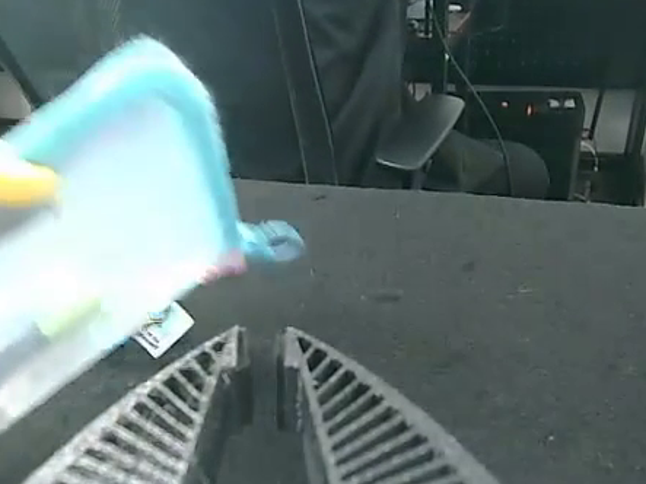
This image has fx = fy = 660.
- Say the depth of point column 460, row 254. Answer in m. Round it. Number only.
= 0.35
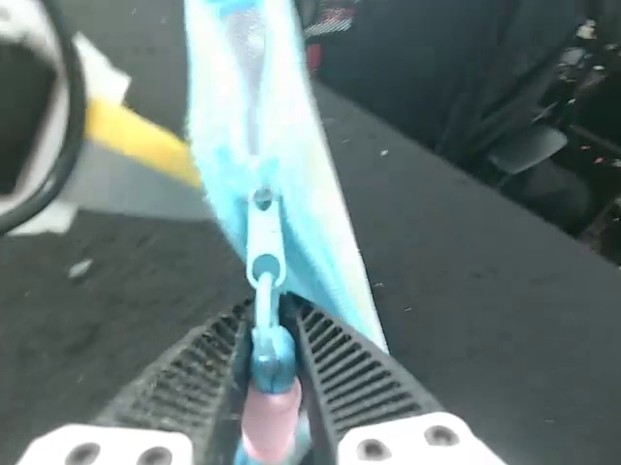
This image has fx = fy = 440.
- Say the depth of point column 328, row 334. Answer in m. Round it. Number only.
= 0.11
